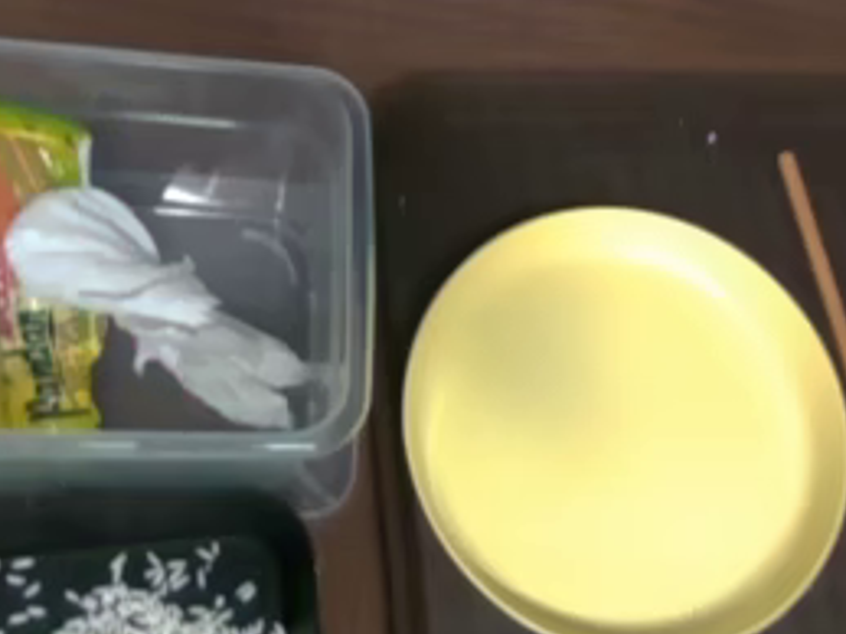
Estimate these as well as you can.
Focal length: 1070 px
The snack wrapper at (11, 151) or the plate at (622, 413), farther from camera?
plate
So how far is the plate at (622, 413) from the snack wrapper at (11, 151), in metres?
0.251
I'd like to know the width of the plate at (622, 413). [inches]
7.2
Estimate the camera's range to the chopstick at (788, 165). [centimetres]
49.1
